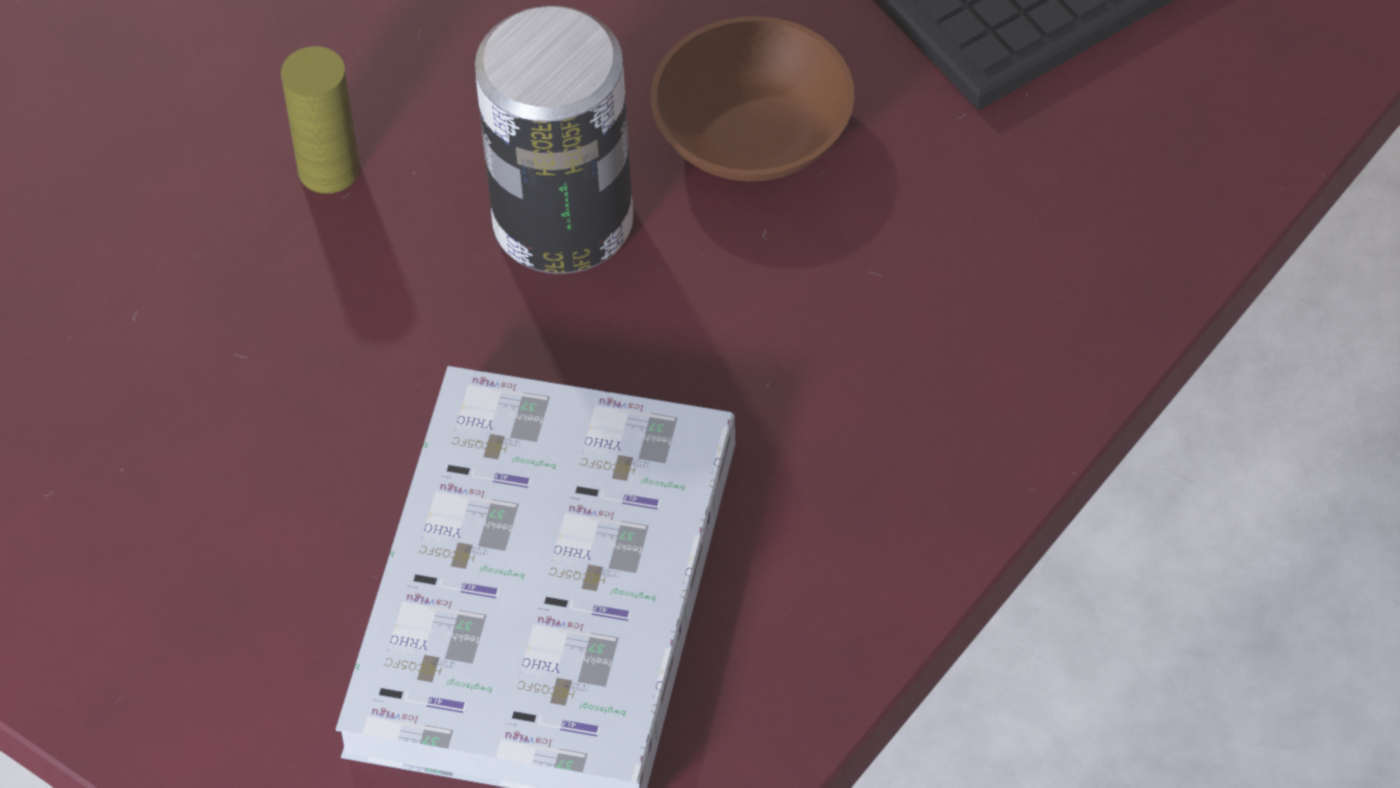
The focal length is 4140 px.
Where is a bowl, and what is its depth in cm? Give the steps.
Pixel: (752, 97)
Edges: (651, 98), (853, 98)
Size in pixels = 853 - 651 = 202 px
Real size: about 9.5 cm
Depth = focal length * real size / size in pixels = 4140 * 9.5 / 202 = 194.7 cm
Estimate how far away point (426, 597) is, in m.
1.802
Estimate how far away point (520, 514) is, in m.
1.825
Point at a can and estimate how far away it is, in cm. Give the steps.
Pixel: (555, 138)
Edges: (484, 146), (627, 133)
Size in pixels = sqrt((627 - 484)^2 + (146 - 133)^2) = 144 px
Real size: about 6.5 cm
Depth = focal length * real size / size in pixels = 4140 * 6.5 / 144 = 186.9 cm
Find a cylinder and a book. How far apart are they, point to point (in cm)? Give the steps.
Cylinder: at (320, 119), depth: about 191.6 cm
Book: at (539, 586), depth: about 180.3 cm
Difference in the image plane: about 23.6 cm
Depth difference = 191.6 - 180.3 = 11.3 cm
Distance = sqrt(difference in the image plane^2 + depth difference^2) = sqrt(23.6^2 + 11.3^2) = 26.2 cm
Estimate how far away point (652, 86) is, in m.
1.956
